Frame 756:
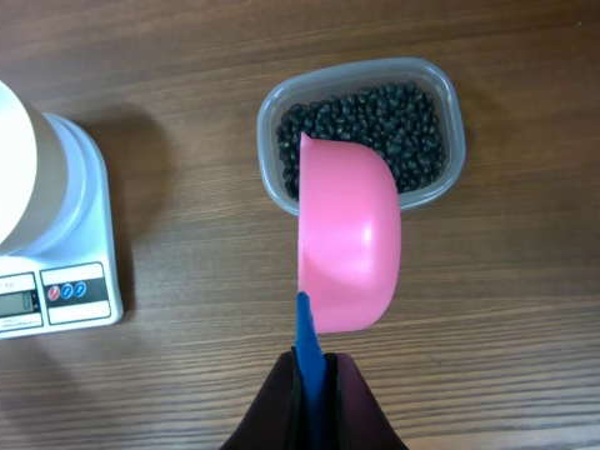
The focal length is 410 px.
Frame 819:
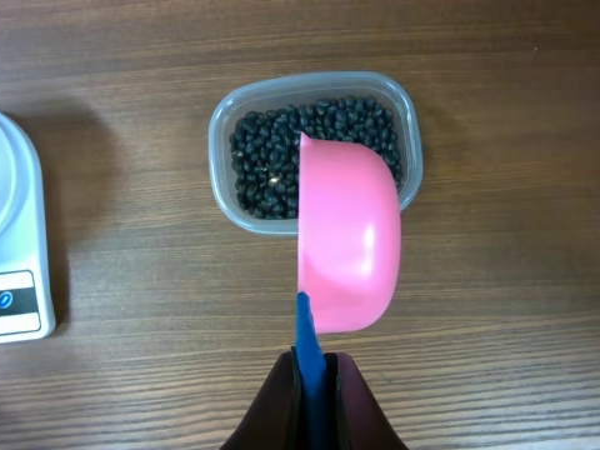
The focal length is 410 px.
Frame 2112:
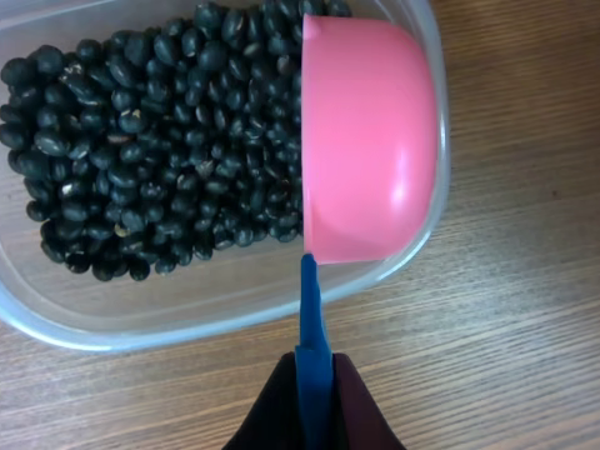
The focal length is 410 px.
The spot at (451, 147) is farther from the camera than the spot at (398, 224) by 0.097 m.
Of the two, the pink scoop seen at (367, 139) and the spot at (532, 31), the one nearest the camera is the pink scoop seen at (367, 139).
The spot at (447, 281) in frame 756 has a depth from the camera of 0.371 m.
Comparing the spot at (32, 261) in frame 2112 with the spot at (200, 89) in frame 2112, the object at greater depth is the spot at (32, 261) in frame 2112.
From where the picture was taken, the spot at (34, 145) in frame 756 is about 0.325 m away.
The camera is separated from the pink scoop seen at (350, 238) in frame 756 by 0.127 m.
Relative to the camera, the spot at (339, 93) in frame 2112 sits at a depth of 0.112 m.
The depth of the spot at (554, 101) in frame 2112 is 0.217 m.
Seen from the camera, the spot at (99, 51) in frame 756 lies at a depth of 0.440 m.
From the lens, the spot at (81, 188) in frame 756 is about 0.392 m away.
